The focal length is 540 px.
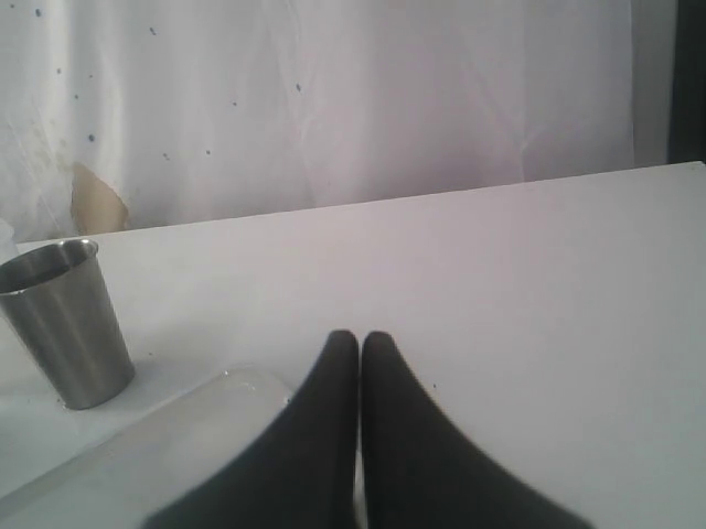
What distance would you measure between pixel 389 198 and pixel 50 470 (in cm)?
58.6

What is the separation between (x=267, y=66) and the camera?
80.2cm

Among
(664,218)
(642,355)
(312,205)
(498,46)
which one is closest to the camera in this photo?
(642,355)

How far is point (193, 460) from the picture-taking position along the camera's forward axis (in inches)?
14.92

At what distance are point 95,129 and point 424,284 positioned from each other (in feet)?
2.02

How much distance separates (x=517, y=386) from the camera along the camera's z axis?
0.38 m

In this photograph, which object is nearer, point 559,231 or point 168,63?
point 559,231

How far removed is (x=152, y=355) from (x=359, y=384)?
1.536ft

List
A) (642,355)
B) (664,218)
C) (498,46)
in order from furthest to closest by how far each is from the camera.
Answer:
(498,46)
(664,218)
(642,355)

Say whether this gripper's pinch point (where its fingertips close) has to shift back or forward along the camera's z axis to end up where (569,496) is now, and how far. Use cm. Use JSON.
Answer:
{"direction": "forward", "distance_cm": 17.9}

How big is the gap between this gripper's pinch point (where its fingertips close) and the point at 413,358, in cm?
32.4

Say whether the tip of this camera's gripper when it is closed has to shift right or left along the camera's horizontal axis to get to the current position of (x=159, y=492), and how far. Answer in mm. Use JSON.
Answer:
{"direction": "left", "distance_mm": 127}

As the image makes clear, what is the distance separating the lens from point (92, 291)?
42.6 centimetres

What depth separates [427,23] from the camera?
2.420 feet

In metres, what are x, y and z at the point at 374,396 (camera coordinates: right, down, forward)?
(0.004, 0.026, 0.091)

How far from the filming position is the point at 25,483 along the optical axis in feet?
1.26

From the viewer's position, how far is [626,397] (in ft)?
1.17

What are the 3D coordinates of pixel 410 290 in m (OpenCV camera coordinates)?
(0.059, 0.049, 0.534)

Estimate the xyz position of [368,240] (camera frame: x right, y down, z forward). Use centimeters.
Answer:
(2.2, 0.0, 66.4)

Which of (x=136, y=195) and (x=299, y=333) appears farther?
(x=136, y=195)

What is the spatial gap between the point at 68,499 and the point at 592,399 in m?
0.35

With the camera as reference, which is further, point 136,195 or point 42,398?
point 136,195

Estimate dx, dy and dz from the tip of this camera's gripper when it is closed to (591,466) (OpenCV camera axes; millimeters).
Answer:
(136, 95, 194)

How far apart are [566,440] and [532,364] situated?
7.5 cm

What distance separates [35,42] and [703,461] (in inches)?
36.93

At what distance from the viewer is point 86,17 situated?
31.31 inches

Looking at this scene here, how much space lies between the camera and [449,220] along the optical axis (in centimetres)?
67.2
